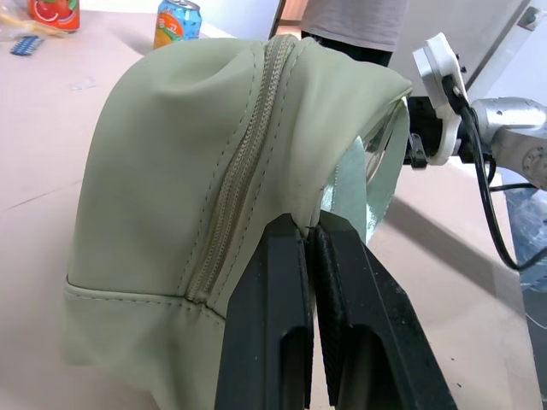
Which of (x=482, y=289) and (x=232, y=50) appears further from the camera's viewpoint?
(x=482, y=289)

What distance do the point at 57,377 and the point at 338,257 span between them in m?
0.157

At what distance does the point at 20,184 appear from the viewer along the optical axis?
24.0 cm

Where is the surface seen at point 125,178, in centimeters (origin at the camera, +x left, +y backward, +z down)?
(4.9, -10.9, -0.9)

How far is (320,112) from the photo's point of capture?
3.69 inches

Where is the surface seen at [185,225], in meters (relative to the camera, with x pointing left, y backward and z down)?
(0.030, -0.115, 0.007)

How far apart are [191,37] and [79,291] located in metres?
0.457

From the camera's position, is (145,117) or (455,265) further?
(455,265)

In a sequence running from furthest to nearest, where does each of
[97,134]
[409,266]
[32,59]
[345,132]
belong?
[32,59] → [409,266] → [97,134] → [345,132]

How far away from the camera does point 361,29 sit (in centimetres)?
103.7

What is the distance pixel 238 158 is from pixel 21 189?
8.43 inches

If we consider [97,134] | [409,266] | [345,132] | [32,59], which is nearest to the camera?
[345,132]

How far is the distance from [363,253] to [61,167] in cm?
27.5

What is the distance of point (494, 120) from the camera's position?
0.313 metres

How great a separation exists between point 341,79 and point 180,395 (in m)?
0.125

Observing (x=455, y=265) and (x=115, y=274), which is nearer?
(x=115, y=274)

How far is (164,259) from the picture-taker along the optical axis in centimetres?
12.0

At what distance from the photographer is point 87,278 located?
122 mm

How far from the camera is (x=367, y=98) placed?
0.098m

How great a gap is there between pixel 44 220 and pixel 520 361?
0.381 meters

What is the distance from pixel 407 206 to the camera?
41.7 centimetres

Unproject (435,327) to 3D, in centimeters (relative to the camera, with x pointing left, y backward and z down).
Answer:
(-13.1, -27.1, 10.0)

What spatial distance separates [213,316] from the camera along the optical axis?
11.8cm
